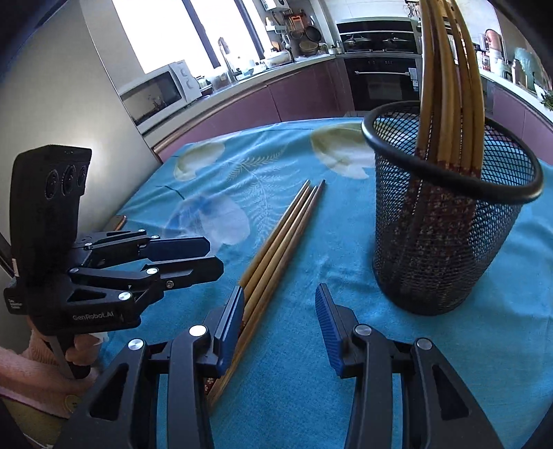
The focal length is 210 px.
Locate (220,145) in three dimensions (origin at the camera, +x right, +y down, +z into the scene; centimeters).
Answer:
(-11.0, -17.8, 36.6)

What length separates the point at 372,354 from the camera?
0.062m

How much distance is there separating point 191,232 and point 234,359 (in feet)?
0.505

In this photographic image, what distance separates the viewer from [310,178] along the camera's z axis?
0.225 metres

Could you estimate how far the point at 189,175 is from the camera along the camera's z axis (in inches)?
13.51

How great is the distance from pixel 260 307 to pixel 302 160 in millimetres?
191

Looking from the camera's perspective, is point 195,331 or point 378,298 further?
point 378,298

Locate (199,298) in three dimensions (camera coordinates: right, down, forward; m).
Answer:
(-0.066, 0.050, 0.165)

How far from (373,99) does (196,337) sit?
2.484 m

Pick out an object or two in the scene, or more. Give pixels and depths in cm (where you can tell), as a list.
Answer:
- microwave [156, 93]: 63.2 cm
- black mesh holder [449, 225]

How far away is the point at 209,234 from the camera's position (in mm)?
215

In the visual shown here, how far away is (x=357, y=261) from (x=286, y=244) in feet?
0.188

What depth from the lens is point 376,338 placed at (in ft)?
0.231

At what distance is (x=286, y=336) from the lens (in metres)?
0.124

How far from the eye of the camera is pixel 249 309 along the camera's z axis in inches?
5.46

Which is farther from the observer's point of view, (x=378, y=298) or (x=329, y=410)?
(x=378, y=298)

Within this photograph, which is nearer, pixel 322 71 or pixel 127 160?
pixel 127 160

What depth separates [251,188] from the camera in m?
0.246
